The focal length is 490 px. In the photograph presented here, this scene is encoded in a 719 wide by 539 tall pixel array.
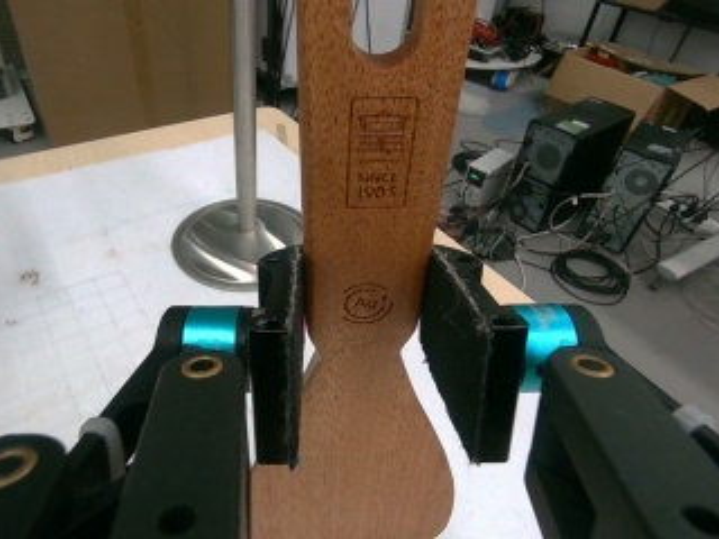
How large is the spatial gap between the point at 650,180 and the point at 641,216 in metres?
0.12

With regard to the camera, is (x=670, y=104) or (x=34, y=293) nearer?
(x=34, y=293)

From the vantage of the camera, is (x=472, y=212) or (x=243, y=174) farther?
(x=472, y=212)

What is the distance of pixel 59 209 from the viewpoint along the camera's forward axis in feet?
1.61

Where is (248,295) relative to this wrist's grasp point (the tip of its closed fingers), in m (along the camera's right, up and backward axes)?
(-0.099, -0.017, -0.321)

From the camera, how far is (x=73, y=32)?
1.56m

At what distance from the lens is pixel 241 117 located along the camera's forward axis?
396 millimetres

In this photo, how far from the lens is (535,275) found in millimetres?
1572

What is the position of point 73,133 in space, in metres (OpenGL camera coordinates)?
(-1.090, 0.518, -1.757)

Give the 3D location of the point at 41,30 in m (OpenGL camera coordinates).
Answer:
(-1.053, 0.795, -1.516)

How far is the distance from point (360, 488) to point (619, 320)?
154.8cm

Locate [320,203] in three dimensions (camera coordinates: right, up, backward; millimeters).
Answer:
(-7, 12, -86)

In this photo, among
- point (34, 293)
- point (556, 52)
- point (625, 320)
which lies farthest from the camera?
point (556, 52)

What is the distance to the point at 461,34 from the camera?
7.6 cm

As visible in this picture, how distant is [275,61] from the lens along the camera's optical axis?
209.4 centimetres

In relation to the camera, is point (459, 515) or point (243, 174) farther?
point (243, 174)

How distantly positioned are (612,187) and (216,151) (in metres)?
1.37

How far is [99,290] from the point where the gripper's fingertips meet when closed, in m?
0.38

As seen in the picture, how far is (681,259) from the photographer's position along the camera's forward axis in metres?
1.60

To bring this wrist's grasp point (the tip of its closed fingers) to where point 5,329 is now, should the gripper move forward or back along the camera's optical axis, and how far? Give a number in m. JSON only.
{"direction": "forward", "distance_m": 0.256}

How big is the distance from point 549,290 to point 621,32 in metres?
2.18

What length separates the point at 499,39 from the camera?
9.088 ft

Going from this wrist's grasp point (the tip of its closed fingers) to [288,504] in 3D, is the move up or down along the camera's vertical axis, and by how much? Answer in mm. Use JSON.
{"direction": "down", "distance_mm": 48}

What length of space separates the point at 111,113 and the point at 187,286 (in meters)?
1.69

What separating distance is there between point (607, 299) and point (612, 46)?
1774 mm

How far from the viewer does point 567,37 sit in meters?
3.06

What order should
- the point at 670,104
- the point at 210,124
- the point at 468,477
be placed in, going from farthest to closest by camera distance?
the point at 670,104 > the point at 210,124 > the point at 468,477
